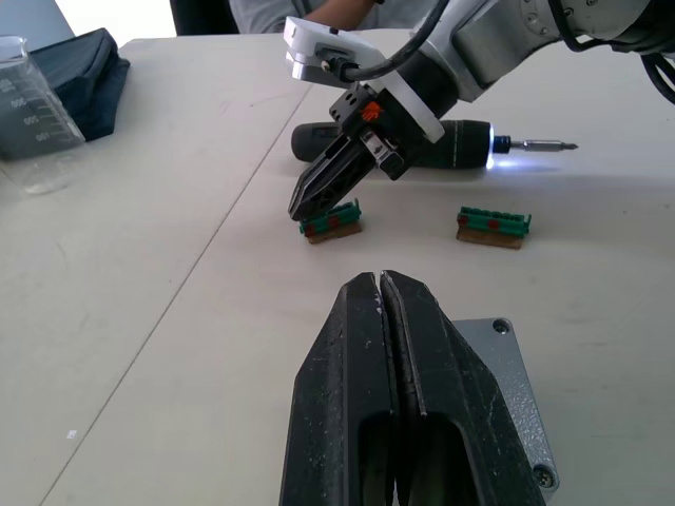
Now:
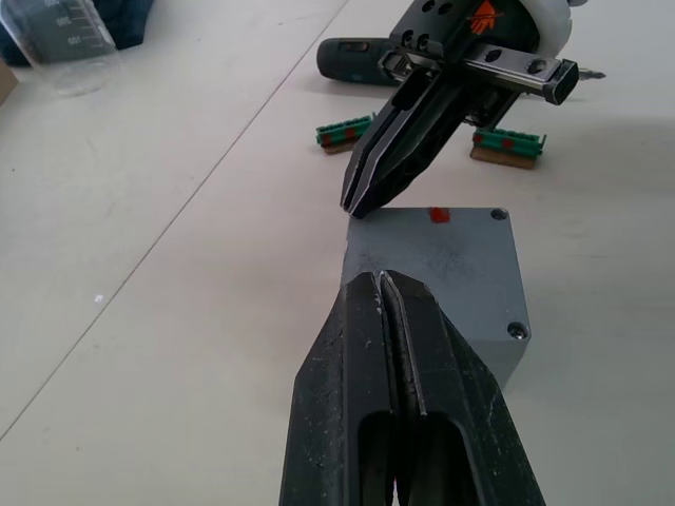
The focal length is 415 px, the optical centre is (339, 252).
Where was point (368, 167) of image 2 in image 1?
moved
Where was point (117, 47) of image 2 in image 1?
[86, 140]
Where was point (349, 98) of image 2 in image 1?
hidden
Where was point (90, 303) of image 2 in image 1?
[62, 441]
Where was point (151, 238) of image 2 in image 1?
[129, 355]
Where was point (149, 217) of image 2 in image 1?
[126, 329]
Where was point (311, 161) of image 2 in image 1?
[295, 254]
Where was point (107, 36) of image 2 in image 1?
[76, 130]
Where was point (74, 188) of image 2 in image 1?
[43, 299]
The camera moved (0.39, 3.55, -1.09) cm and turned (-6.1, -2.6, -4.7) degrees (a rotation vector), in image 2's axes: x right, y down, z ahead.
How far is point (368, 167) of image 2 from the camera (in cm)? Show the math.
Same point in image 1: it moved, so can't triangulate
Estimated depth: about 18.2 cm
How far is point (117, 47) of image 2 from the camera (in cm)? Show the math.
Same point in image 1: (86, 140)
Lens distortion: small
Without the rotation = (86, 140) rotated by (6.1, 2.6, 4.7) degrees = (114, 75)
Shift in y = 75 - 47 = 28 px
Pixels from centre = 75 - 252 = -177 px
Depth = (focal length * move down - pixels from centre * move ahead) / shift = (415 * 3.55 - (-177) * (-1.09)) / 28 = (1473.25 - 192.93) / 28 = 1280.32 / 28 = 45.7 cm
